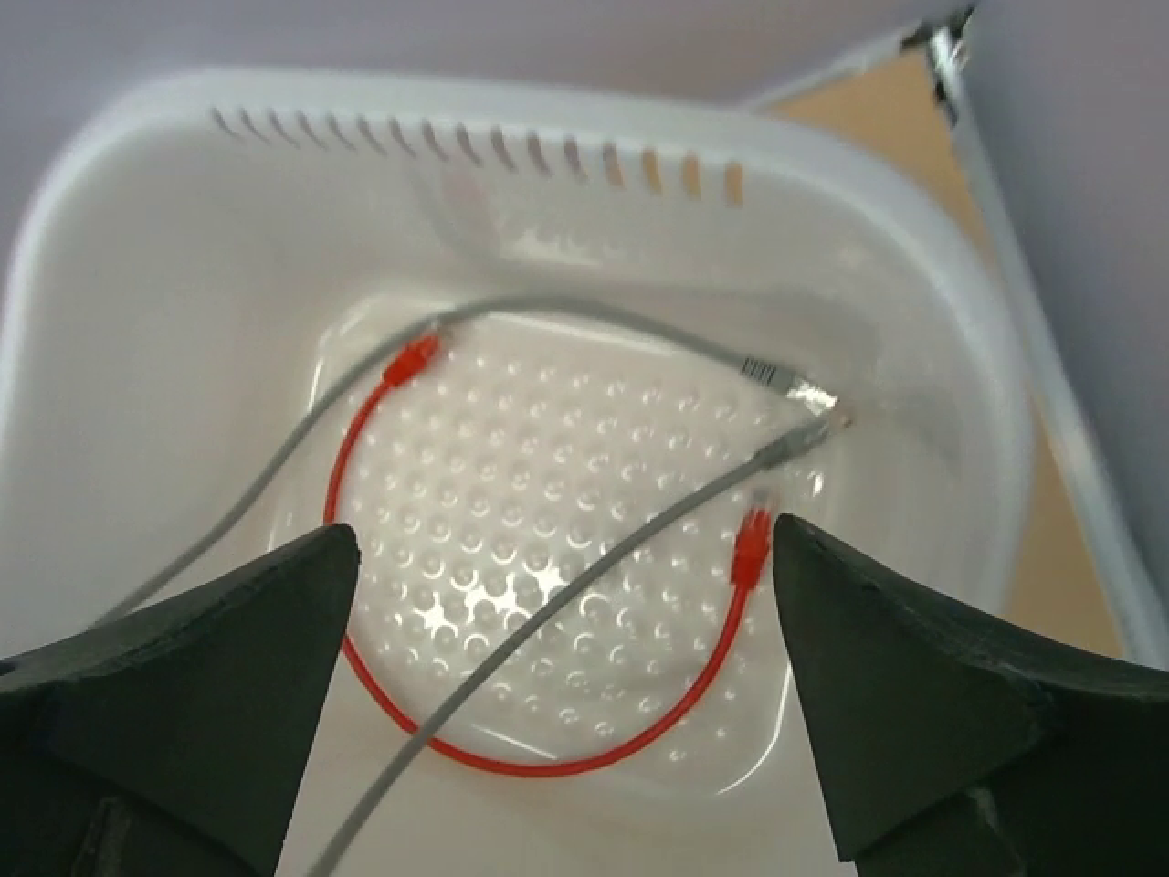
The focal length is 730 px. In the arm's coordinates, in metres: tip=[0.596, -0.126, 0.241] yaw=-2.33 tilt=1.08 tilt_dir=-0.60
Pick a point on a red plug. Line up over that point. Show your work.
Red plug: at (753, 543)
Going straight down, the gripper lands at: (701, 556)
Error right in the image ≈ 0.024 m
Error up in the image ≈ 0.005 m
Image right, in the arm's axes = (cos(yaw), sin(yaw)) = (cos(-2.33), sin(-2.33)) = (-0.688, -0.725)
Image up, in the arm's axes = (-sin(yaw), cos(yaw)) = (0.725, -0.688)
Move = error right · image right + error up · image up = 0.024 · (-0.688, -0.725) + 0.005 · (0.725, -0.688) = (-0.013, -0.021) m
Goal = tip + move = (0.596, -0.126) + (-0.013, -0.021) = (0.583, -0.147) m
Length of the move = √((-0.013)² + (-0.021)²) = 0.025 m
Lined up to begin with (within 0.02 m)? 0.025 ≥ 0.02, so no
